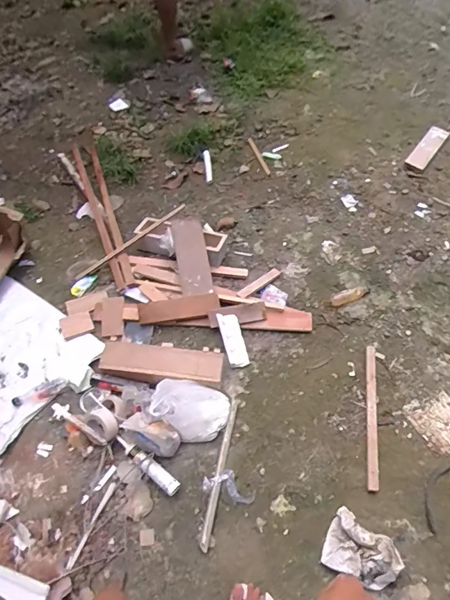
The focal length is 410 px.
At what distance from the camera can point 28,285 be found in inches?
85.69

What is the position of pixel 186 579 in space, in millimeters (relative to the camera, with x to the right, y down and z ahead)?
(-120, 876, 1211)

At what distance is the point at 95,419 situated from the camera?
57.87 inches

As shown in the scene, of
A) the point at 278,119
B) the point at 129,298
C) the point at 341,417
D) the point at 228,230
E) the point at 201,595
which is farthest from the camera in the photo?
the point at 278,119

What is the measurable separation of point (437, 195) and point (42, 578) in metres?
2.415

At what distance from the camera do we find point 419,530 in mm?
1292

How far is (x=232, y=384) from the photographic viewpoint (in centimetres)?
161.1

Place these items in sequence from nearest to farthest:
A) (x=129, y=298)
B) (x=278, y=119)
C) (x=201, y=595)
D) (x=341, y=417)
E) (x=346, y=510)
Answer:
(x=201, y=595) < (x=346, y=510) < (x=341, y=417) < (x=129, y=298) < (x=278, y=119)

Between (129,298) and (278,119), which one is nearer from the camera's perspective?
(129,298)

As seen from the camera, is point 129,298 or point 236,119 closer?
point 129,298

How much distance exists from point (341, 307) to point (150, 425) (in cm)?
98.5

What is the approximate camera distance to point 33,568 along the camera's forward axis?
1253mm

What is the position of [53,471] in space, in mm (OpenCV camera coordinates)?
(-630, 632, 1464)

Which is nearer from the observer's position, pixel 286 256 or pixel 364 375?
pixel 364 375

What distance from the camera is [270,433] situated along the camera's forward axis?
4.900ft

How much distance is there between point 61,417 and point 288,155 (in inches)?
76.16

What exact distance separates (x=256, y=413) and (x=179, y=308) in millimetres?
577

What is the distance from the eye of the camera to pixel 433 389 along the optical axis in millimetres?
1591

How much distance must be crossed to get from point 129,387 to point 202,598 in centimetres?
72.4

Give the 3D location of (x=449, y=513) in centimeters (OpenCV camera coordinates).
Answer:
(76.8, 73.0, 132.8)

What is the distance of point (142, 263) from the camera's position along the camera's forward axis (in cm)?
207.2

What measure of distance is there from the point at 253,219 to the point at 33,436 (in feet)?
4.799

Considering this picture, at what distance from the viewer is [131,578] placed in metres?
1.203
